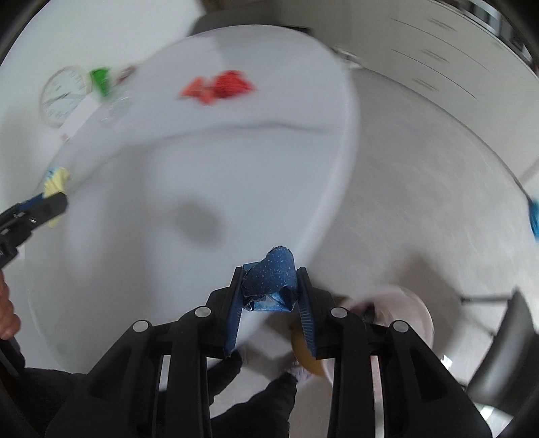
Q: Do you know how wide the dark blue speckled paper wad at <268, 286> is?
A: 2.8 centimetres
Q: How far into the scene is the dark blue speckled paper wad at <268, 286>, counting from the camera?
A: 9.8 centimetres
